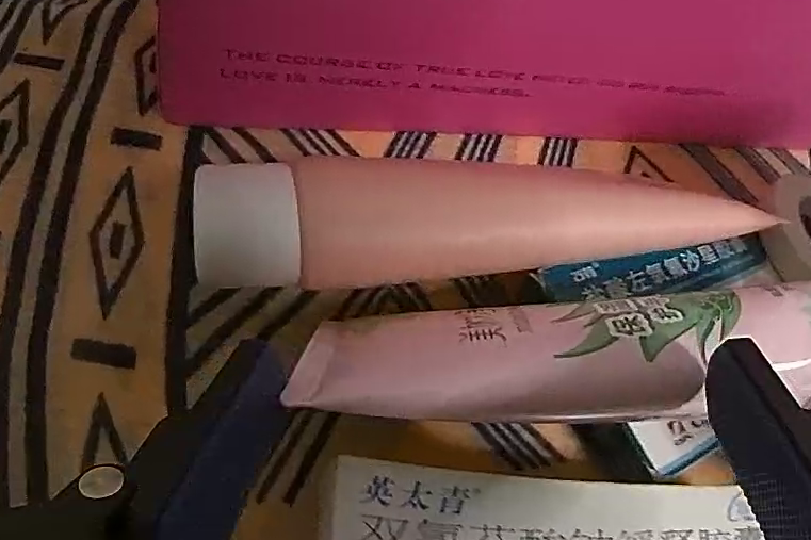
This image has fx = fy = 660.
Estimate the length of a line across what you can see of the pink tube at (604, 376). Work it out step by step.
True span ≈ 2.4 cm
Endpoints: (599, 301), (607, 420)
Apparent span = √((607 - 599)² + (420 - 301)²) = 119 px
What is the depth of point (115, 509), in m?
0.062
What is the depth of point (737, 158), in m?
0.273
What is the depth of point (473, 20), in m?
0.177
